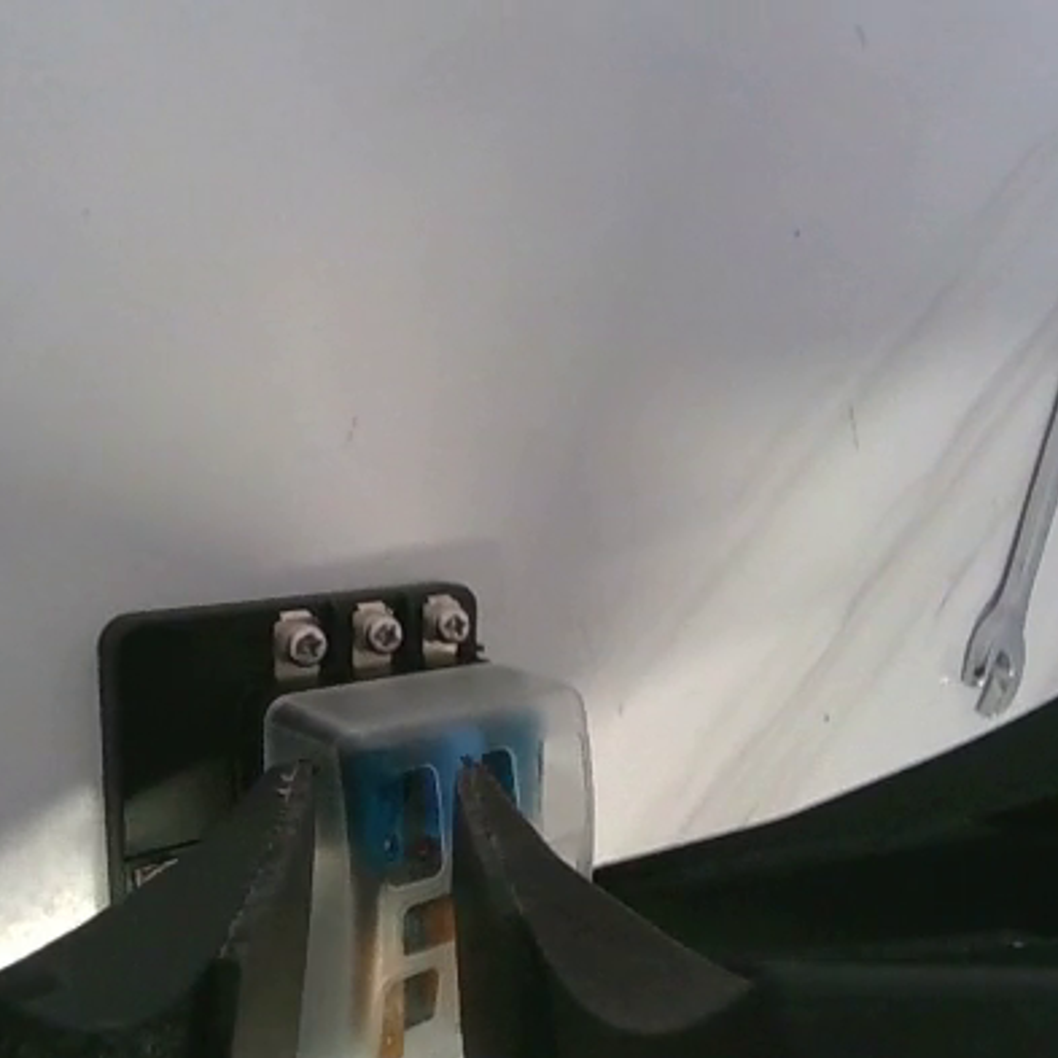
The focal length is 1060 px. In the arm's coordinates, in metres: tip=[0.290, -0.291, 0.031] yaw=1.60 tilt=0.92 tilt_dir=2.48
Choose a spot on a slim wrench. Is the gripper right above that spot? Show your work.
Slim wrench: pixel (1043, 485)
Where the gripper would land: (341, 777)
Error right in the picture ≈ 0.307 m
Error up in the picture ≈ 0.028 m
Picture right, in the arm's axes = (cos(yaw), sin(yaw)) = (cos(1.60), sin(1.60)) = (-0.029, 1.000)
Picture up, in the arm's axes = (-sin(yaw), cos(yaw)) = (-1.000, -0.029)
Move = error right × picture right + error up × picture up = 0.307 × (-0.029, 1.000) + 0.028 × (-1.000, -0.029) = (-0.037, 0.306) m
Target = tip + move = (0.290, -0.291) + (-0.037, 0.306) = (0.253, 0.015) m
Length of the move = √((-0.037)² + 0.306²) = 0.308 m
Lined up (within 0.02 m)? 0.308 ≥ 0.02, so no
